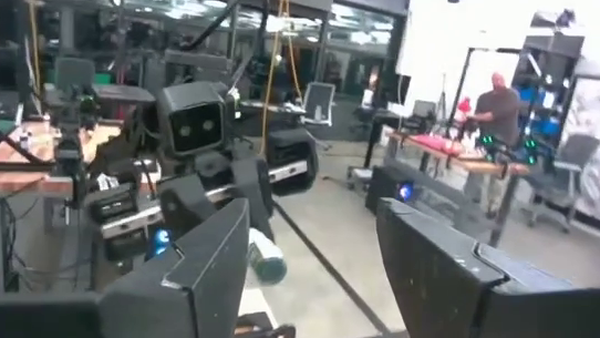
- Say the depth of the point at (488, 77). In metres, please.
= 4.04
- distance camera the point at (354, 292)
In metres, please.
= 2.58
- nearer the camera? the point at (504, 65) or the point at (324, 77)
= point at (504, 65)
- Where along the depth axis is the point at (323, 58), counting from the camera? In metres, please.
= 5.22
- farther from camera: the point at (314, 225) than the point at (457, 81)? Reply YES or NO.
= NO
- The point at (354, 292) is how far from the point at (324, 77)? In metres, please.
= 3.47
